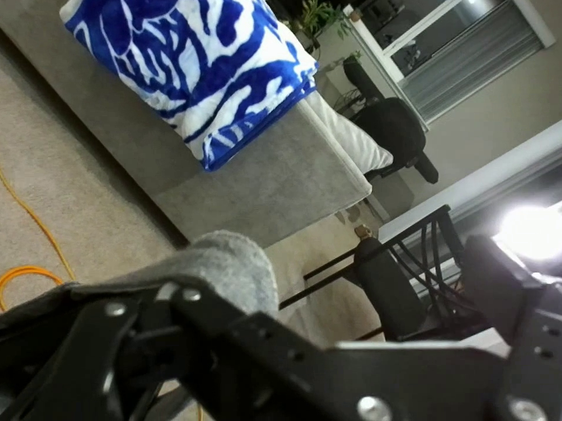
(1) For the log: distance between the spot at (4, 122) and the spot at (410, 184) in feet? Digits only.
Solution: 11.8
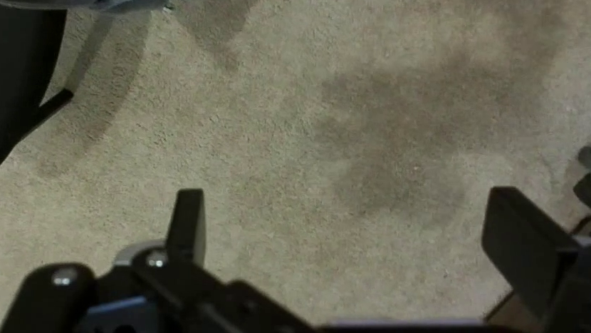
(2) For the log: distance between the spot at (362, 237) and the spot at (340, 73) in feet? Digits only.
Solution: 1.5
